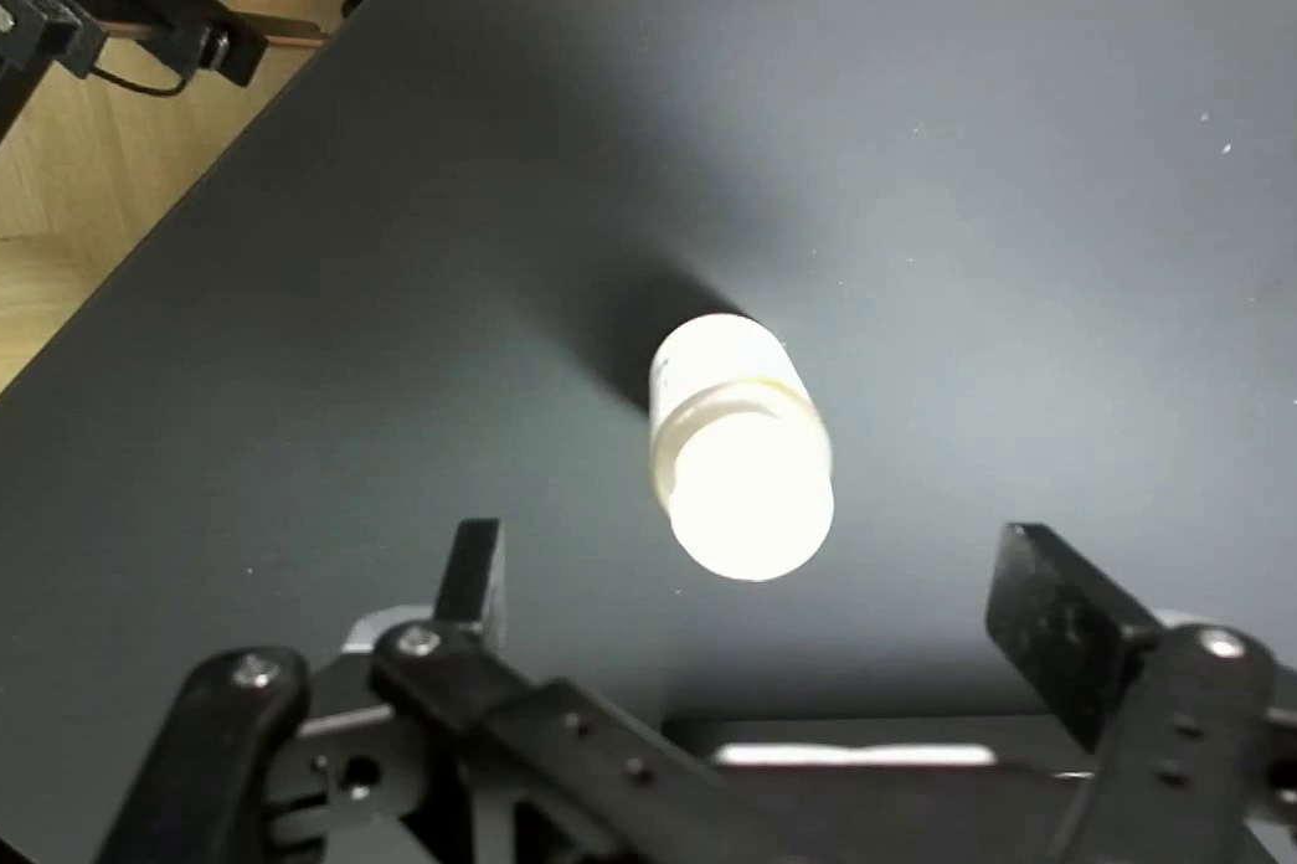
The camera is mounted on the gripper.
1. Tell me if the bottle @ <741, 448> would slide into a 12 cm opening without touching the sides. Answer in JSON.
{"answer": true}
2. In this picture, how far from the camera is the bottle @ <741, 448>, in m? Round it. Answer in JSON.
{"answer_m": 0.24}
